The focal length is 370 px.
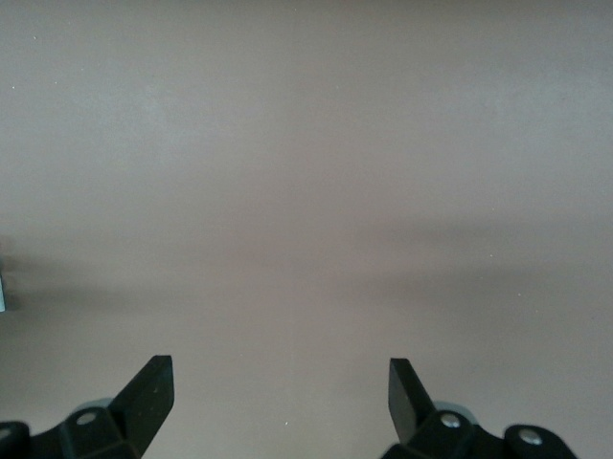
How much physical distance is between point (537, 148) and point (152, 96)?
0.55 meters

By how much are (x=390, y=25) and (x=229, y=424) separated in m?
0.66

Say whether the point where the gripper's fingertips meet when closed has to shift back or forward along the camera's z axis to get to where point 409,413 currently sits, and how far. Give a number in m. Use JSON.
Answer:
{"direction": "back", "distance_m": 0.045}

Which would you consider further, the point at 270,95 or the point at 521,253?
the point at 521,253

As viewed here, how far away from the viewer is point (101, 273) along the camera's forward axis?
22.30 inches

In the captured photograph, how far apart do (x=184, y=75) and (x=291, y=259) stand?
302mm

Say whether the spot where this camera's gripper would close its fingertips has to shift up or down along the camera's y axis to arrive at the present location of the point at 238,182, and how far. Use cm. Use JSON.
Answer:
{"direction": "up", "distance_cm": 13.1}

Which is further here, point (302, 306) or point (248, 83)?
point (302, 306)

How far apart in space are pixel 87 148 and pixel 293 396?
49.4 cm

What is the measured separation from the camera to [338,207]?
543 mm

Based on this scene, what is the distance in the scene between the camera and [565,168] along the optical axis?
0.53 metres

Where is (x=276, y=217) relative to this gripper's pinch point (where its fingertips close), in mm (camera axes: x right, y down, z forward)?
(-37, -80, 383)

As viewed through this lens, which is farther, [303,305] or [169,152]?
[303,305]

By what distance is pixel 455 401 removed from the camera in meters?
0.60

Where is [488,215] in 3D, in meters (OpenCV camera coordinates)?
(0.265, -0.023, 0.544)

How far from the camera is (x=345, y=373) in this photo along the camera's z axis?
1.954 feet

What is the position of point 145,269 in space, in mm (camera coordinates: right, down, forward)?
(-250, 59, 565)

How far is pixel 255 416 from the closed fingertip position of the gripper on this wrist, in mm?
520

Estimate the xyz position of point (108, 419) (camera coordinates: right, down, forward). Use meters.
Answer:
(-0.060, 0.056, 0.110)

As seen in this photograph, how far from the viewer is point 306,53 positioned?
50.2 cm

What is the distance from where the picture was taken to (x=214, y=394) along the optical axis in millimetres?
606

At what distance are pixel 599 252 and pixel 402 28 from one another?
440 mm

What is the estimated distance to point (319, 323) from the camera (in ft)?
1.90

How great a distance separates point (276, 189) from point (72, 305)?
1.220ft

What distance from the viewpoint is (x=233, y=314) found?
578mm
